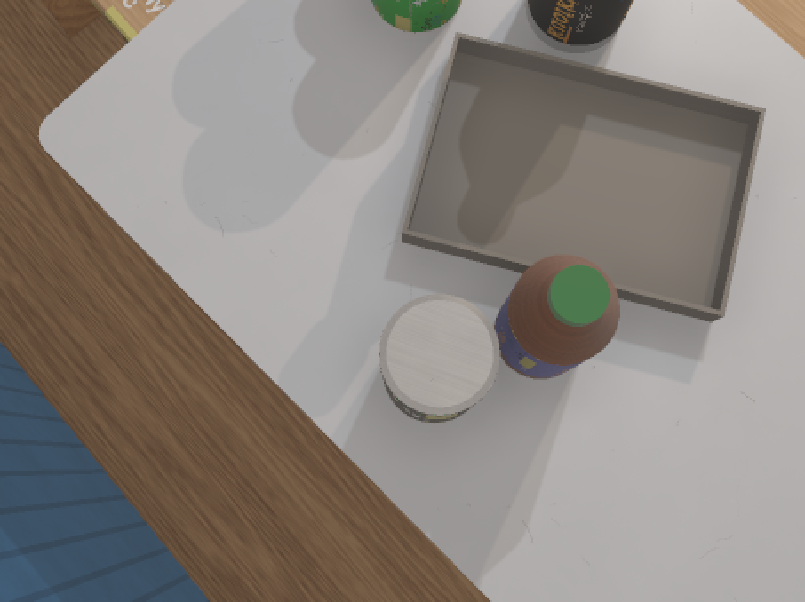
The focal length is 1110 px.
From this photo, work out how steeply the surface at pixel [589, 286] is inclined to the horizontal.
Roughly 0°.
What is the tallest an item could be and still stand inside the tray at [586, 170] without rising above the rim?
Roughly 27 mm.
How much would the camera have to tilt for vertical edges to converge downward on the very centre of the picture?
Roughly 8°.
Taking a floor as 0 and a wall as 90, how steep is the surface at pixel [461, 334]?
Roughly 0°.
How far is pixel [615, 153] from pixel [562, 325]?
Roughly 207 mm.
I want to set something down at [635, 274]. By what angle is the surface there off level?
Roughly 0°.
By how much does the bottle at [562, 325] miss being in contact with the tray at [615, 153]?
Roughly 6 mm.
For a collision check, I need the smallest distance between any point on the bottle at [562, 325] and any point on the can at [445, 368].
Roughly 11 mm.
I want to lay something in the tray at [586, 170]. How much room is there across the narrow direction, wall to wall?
Roughly 135 mm.
